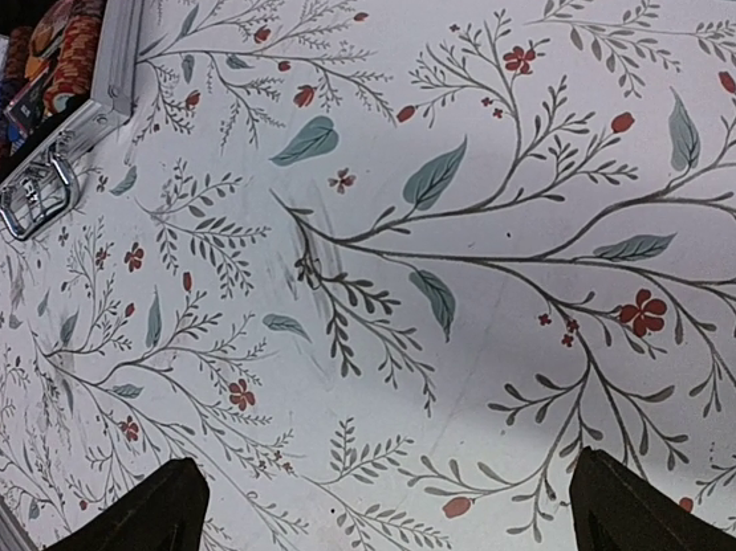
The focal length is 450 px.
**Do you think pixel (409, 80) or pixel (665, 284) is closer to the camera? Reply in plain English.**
Should be pixel (665, 284).

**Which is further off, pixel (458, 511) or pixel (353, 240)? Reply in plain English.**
It would be pixel (353, 240).

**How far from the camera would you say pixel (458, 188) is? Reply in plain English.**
Its depth is about 16.2cm.

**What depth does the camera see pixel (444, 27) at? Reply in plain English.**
Looks like 17.1cm.

